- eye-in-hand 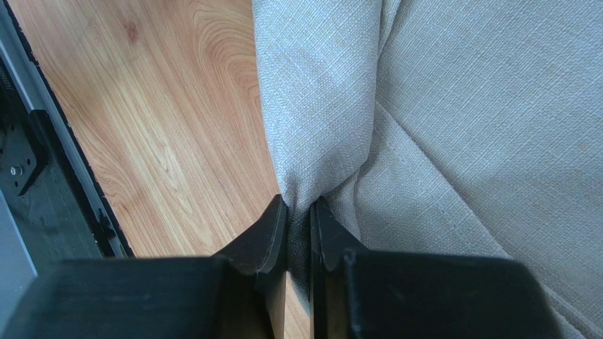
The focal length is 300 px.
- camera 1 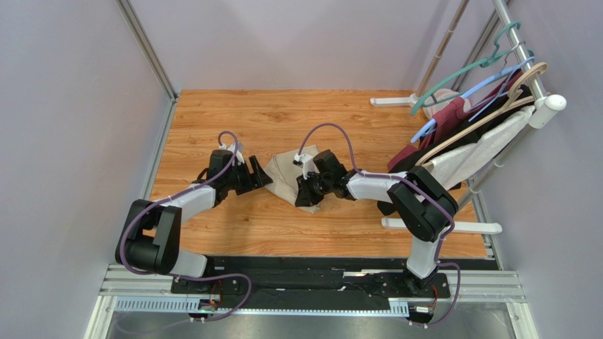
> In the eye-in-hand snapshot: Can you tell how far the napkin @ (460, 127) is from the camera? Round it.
Around 12 cm.
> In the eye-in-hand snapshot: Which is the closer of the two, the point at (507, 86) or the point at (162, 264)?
The point at (162, 264).
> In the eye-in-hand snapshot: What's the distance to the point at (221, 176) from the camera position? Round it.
Around 19 cm.
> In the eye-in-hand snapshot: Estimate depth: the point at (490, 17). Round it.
Around 11 cm.
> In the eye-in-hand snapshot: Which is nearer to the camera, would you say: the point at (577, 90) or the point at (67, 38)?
The point at (577, 90).
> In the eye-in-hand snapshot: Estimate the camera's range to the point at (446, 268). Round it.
Around 3 cm.
